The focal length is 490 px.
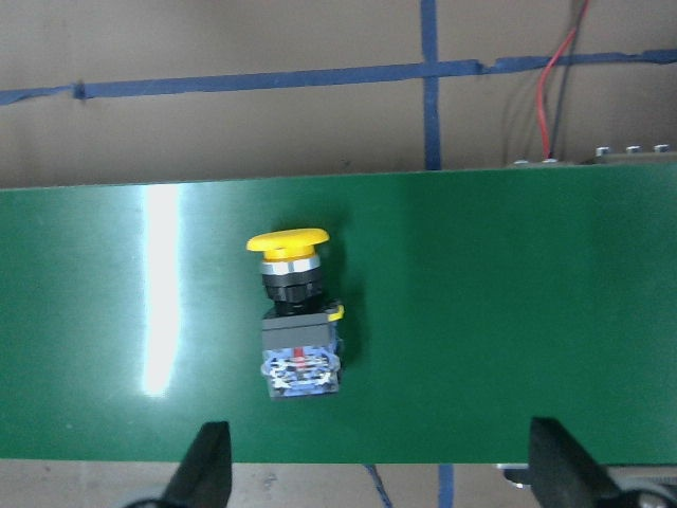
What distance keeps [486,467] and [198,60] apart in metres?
0.33

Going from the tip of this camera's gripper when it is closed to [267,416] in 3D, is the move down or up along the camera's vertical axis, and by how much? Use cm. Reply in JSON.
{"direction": "down", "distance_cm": 2.8}

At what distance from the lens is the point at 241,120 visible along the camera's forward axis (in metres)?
0.33

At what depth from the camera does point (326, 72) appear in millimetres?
321

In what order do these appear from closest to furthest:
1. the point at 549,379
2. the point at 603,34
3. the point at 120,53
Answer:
the point at 549,379
the point at 603,34
the point at 120,53

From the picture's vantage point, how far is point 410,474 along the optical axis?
1.073 feet

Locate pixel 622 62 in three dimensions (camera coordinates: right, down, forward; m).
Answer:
(0.176, -0.120, 0.306)

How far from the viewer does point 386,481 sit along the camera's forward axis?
32.9 centimetres

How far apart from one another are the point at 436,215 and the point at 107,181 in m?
0.23

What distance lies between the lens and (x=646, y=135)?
1.005ft

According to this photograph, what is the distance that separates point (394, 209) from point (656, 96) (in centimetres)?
19.4

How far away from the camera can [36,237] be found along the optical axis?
0.873 ft

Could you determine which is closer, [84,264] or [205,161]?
[84,264]

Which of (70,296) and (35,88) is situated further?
(35,88)

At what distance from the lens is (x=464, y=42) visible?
0.31 metres

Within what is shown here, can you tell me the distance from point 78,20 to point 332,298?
0.860 feet

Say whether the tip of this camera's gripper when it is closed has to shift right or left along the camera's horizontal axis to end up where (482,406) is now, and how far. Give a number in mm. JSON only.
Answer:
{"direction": "right", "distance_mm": 61}

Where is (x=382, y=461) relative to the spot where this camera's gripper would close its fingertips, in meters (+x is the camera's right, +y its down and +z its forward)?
(0.010, 0.050, 0.094)

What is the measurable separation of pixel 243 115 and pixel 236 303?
0.14 m

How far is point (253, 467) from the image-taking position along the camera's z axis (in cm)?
33.6

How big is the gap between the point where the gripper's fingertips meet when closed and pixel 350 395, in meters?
0.10

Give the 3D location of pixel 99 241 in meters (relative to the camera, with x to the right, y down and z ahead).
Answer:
(-0.129, -0.007, 0.263)

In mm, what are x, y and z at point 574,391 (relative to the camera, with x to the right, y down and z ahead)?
(118, 69, 247)

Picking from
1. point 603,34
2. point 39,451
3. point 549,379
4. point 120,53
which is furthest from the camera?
point 120,53

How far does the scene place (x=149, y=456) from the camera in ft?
0.87

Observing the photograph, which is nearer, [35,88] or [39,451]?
[39,451]

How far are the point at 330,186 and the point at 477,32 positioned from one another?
0.503 feet
